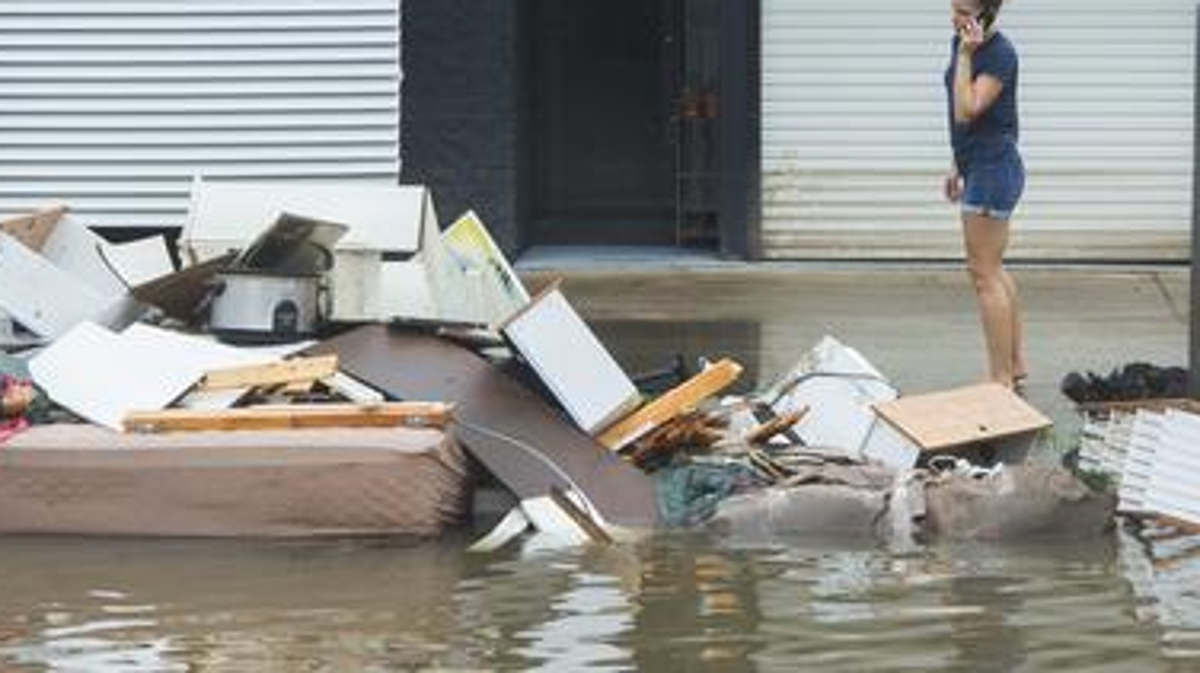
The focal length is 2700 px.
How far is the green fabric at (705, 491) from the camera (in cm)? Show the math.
Endpoints: (658, 501), (761, 478)
Physical size ≈ 37.2 cm
Apparent size = √((761 − 658)² + (501 − 478)²) = 106 px
Distance = focal length × physical size ÷ apparent size = 2700 × 37.2 ÷ 106 = 947.5 cm
